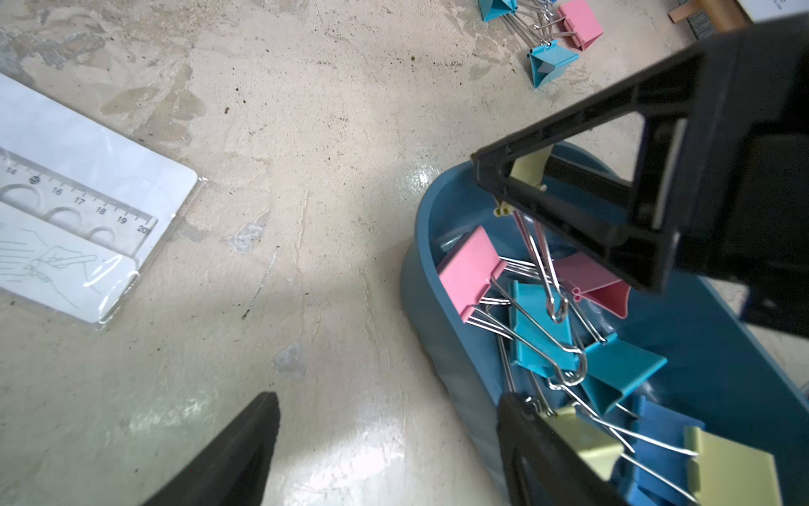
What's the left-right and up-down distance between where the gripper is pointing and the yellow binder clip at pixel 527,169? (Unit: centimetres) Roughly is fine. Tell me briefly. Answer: Just 6cm right and 6cm up.
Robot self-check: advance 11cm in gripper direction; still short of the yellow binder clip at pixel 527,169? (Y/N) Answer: N
